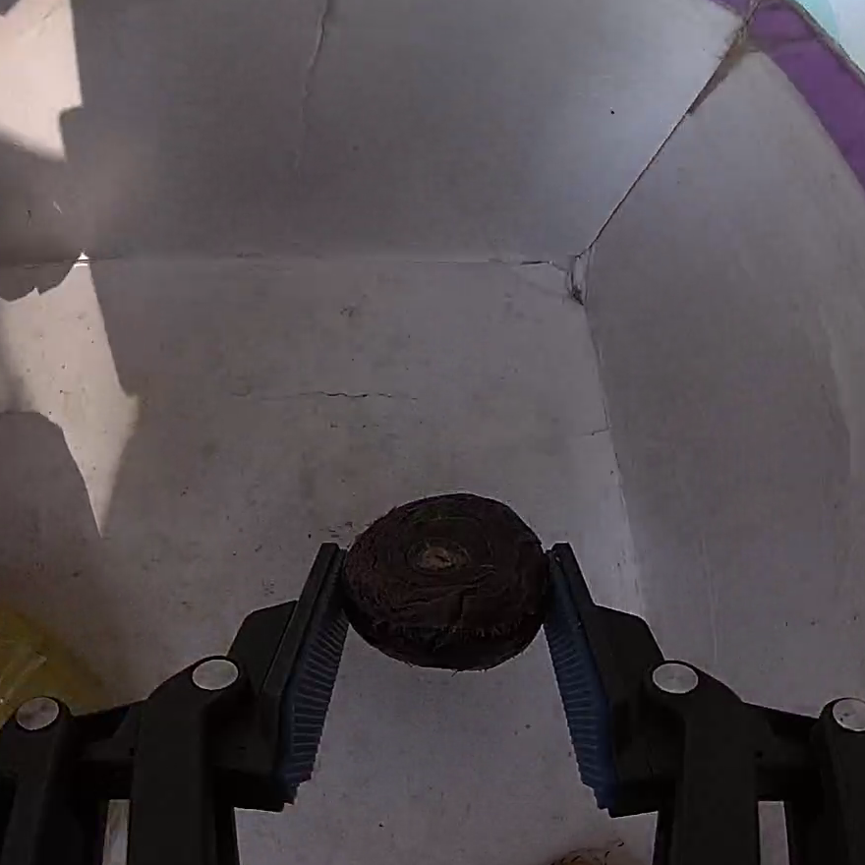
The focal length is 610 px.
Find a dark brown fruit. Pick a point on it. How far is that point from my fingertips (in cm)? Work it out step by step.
Where the fingertips would meet: pixel (450, 580), depth ≈ 12.9 cm
Dark brown fruit: pixel (443, 584), depth ≈ 10.5 cm
Forward = object depth - fingertip depth = 10.5 - 12.9 = -2.4 cm
Right of the fingertips ≈ -0.1 cm
Down from the fingertips ≈ -0.6 cm
Total distance = √(forward² + right² + down²) = √((-2.4)² + (-0.1)² + (-0.6)²) = 2.5 cm
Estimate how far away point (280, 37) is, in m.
0.108
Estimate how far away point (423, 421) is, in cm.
15.8
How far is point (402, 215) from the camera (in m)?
0.162
